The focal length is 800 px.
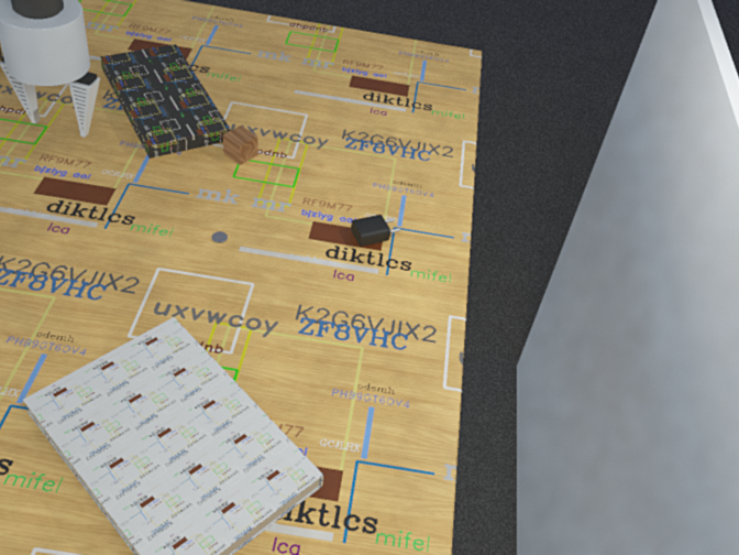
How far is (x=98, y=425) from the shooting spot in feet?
2.544

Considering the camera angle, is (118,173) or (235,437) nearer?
(235,437)

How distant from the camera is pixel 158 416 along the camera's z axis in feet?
2.587

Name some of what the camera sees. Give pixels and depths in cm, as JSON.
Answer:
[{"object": "book", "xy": [173, 447], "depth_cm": 76.7}, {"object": "cube", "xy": [240, 144], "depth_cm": 107.2}, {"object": "box", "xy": [164, 100], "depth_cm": 113.7}, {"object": "charger", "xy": [372, 229], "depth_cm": 100.3}]

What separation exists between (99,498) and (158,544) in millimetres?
72

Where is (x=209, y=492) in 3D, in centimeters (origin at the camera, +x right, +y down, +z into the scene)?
(-14.6, 19.6, 73.9)

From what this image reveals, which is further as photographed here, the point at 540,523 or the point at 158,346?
the point at 540,523

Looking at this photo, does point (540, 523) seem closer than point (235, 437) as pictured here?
No

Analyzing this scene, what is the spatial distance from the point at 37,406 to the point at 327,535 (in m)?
0.304

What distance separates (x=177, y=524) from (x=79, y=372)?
0.199 meters

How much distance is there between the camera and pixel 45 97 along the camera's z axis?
115.1 cm

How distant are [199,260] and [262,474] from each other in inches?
12.19

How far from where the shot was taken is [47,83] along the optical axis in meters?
0.789

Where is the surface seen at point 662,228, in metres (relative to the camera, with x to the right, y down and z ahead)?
(0.396, -0.066, 1.074)

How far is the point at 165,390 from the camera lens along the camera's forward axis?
0.810 meters

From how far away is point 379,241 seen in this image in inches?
39.87

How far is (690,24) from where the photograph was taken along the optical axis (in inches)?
43.18

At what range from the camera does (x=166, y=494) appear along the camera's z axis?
0.734 metres
